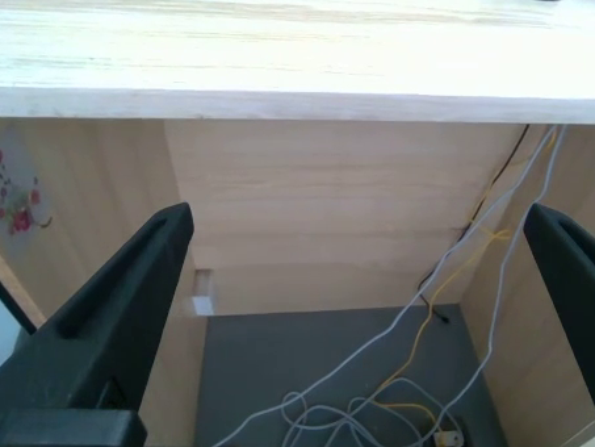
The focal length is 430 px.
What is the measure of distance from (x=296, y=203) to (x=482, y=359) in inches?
26.07

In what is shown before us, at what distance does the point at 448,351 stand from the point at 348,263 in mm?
377

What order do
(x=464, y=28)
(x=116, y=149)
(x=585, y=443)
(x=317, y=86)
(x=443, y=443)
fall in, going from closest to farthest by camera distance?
(x=317, y=86)
(x=464, y=28)
(x=116, y=149)
(x=585, y=443)
(x=443, y=443)

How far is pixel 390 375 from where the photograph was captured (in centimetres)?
111.6

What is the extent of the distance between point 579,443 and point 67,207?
936mm

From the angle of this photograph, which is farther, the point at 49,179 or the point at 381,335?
the point at 381,335

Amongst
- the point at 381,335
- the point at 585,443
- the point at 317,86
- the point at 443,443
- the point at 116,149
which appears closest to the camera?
the point at 317,86

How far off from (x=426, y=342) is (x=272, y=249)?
1.656 ft

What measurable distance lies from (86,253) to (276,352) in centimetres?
75.8

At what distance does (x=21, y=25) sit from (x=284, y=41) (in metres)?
0.172

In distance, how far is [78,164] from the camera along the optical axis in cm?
47.3

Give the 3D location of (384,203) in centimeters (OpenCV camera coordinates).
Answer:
(19.2, -4.4, 96.3)

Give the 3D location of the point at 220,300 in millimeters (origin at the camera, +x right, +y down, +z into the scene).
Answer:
(-210, 210, 1192)

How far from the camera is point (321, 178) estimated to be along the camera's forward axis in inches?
35.58

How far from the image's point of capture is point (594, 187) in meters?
0.732

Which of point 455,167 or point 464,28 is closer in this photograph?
point 464,28

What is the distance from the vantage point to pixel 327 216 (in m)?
0.981

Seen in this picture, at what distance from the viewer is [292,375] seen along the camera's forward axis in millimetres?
1116

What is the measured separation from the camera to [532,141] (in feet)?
2.766

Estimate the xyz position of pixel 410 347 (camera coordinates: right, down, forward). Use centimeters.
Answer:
(30.6, 34.0, 116.3)

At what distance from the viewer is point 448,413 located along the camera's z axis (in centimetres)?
106.1

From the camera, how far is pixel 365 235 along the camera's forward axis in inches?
40.81

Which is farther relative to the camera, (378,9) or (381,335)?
(381,335)
